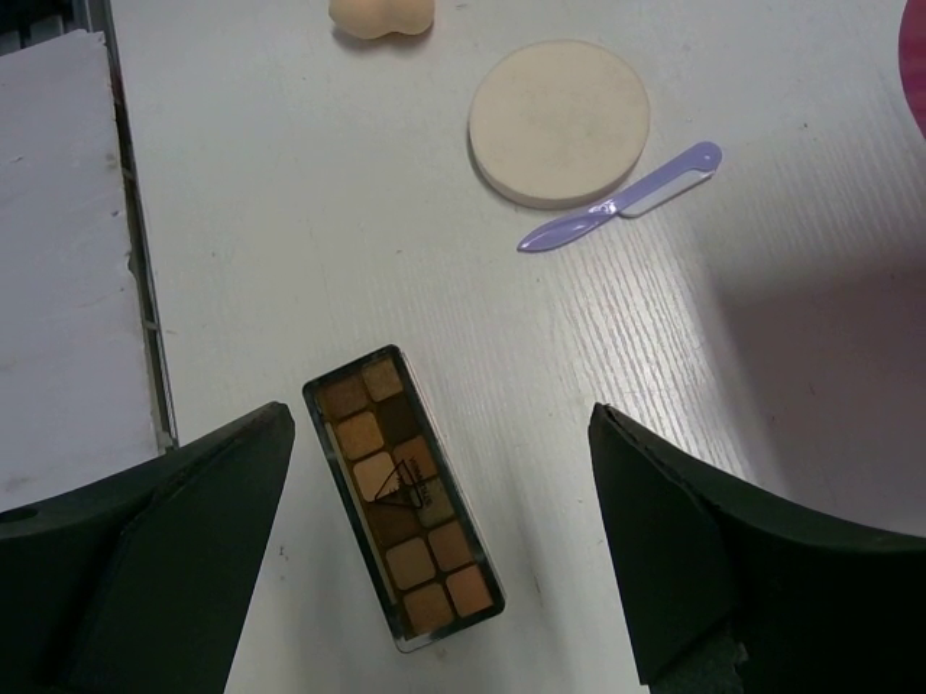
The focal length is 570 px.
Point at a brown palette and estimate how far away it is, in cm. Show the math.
Pixel: (402, 492)
Endpoints: (342, 368), (455, 631)
Apparent span = sqrt((455 - 342)^2 + (631 - 368)^2) = 286 px
True span ≈ 13.0 cm
Distance = focal length * true span / apparent span = 570 * 13.0 / 286 = 25.9 cm
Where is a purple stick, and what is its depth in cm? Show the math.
Pixel: (624, 203)
Endpoints: (531, 252), (721, 151)
Apparent span = sqrt((721 - 531)^2 + (252 - 151)^2) = 215 px
True span ≈ 10.3 cm
Distance = focal length * true span / apparent span = 570 * 10.3 / 215 = 27.3 cm
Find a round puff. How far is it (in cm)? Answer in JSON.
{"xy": [559, 122], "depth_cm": 27.8}
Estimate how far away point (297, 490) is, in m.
0.27
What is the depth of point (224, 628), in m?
0.11
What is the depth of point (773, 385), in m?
0.25
